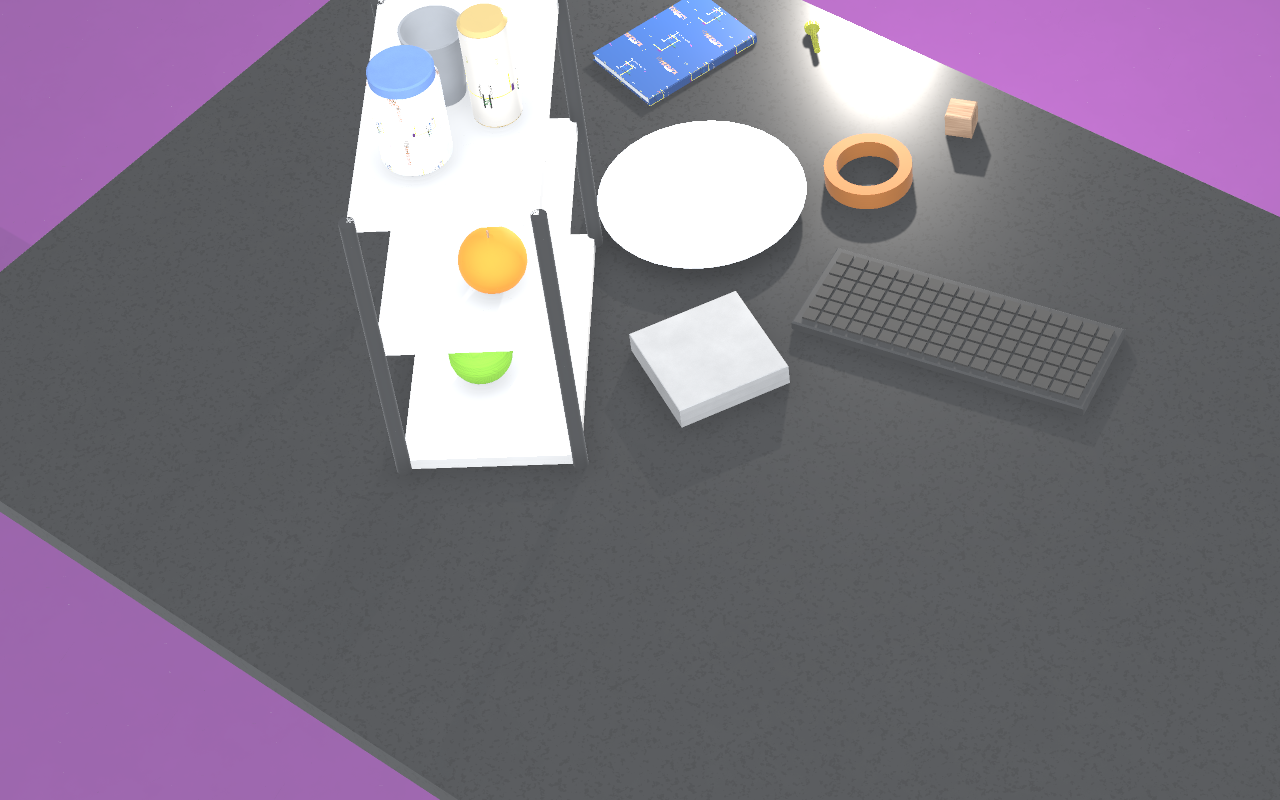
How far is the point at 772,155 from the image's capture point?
12.259 ft

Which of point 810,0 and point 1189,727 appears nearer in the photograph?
point 1189,727

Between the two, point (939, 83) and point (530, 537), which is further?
point (939, 83)

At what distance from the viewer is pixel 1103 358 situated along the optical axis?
136.56 inches

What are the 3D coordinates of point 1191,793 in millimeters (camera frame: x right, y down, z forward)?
(553, 395, 3090)

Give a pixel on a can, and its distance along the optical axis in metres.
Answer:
(489, 65), 3.187 metres

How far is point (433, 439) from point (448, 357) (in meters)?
0.125

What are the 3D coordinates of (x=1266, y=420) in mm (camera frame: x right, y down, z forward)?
(692, 23, 3404)

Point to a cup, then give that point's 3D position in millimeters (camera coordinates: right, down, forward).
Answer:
(440, 44), at (-213, -380, 3289)

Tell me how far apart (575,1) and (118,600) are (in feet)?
3.388

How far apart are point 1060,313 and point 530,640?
0.731 metres

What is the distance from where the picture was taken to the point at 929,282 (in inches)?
140.49

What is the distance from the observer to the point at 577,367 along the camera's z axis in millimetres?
3536

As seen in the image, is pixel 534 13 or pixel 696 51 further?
pixel 696 51

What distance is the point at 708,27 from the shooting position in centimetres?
390.7

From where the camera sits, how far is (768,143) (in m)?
3.747

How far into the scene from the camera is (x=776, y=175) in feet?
12.199

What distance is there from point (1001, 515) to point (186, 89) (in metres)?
1.996

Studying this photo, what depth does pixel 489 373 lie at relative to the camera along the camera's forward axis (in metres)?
3.495
